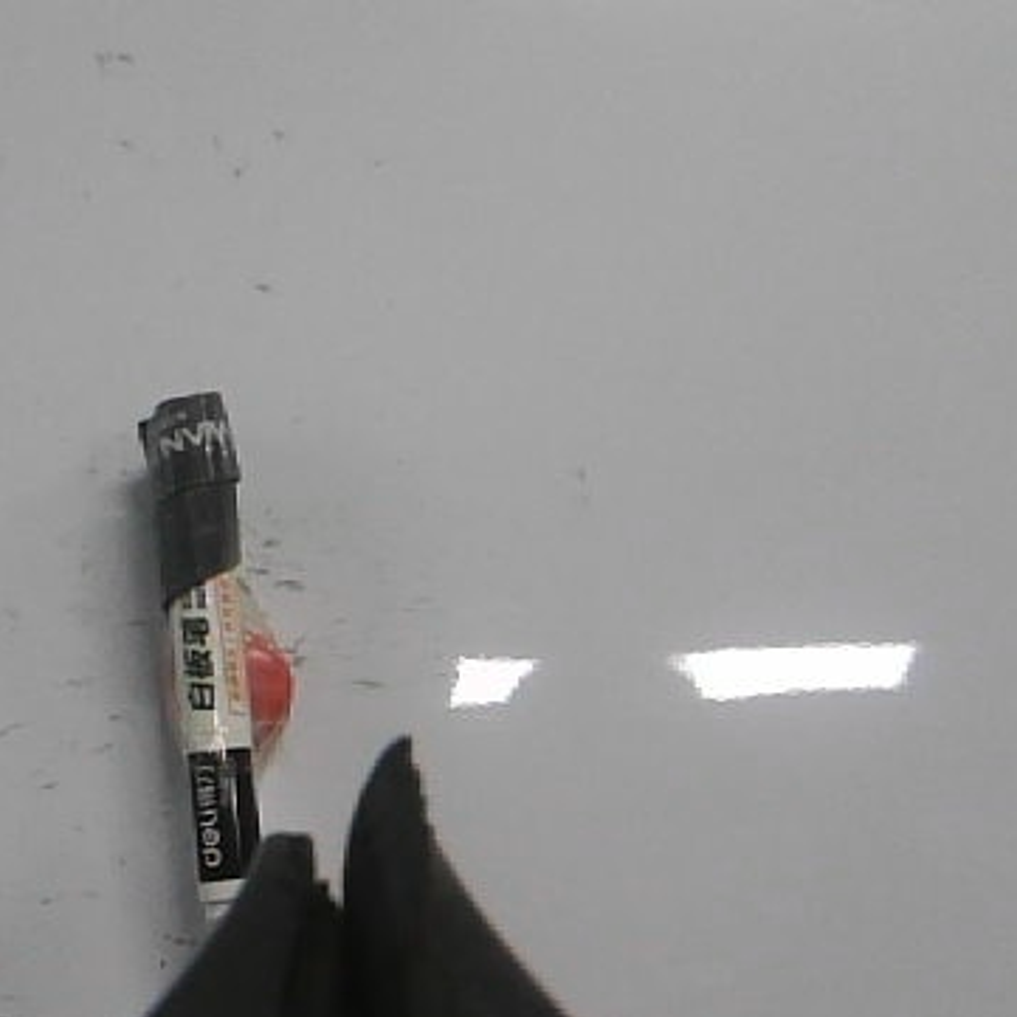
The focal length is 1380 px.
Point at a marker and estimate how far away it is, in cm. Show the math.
Position in the image: (187, 438)
Opposite edges: (170, 660), (245, 650)
Size in pixels = √((245 − 170)² + (660 − 650)²) = 76 px
Real size ≈ 1.6 cm
Depth = focal length × real size ÷ size in pixels = 1380 × 1.6 ÷ 76 = 29.1 cm
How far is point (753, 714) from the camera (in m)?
0.32
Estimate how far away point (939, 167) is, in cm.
35.6
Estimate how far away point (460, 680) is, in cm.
32.5
